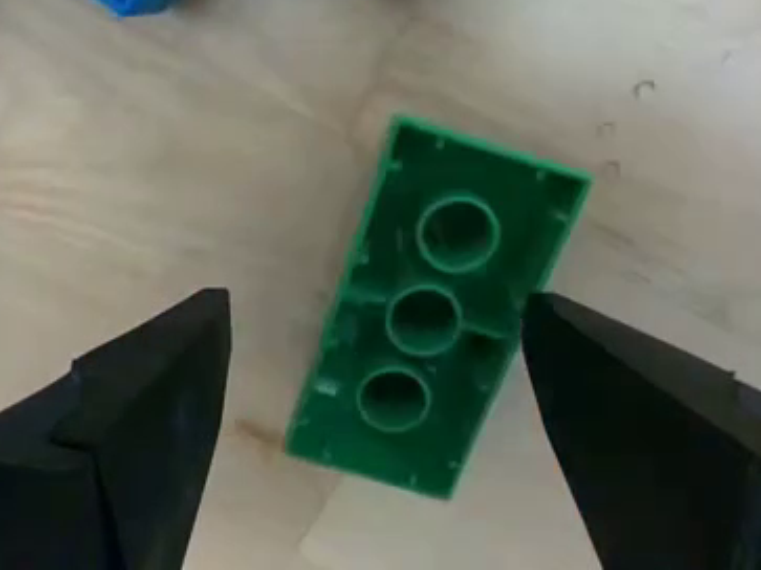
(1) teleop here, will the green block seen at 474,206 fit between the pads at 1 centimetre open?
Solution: No.
